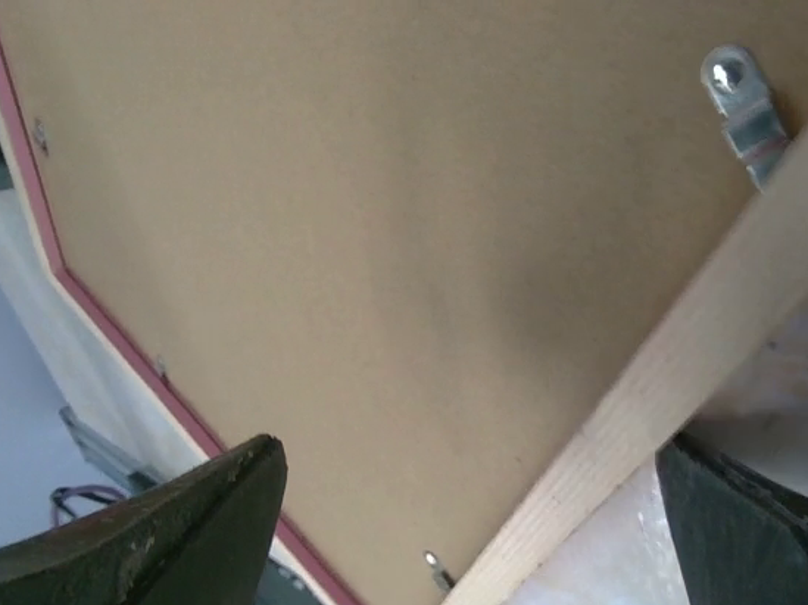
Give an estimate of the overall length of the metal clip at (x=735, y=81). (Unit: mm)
21

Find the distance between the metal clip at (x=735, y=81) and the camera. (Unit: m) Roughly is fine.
0.10

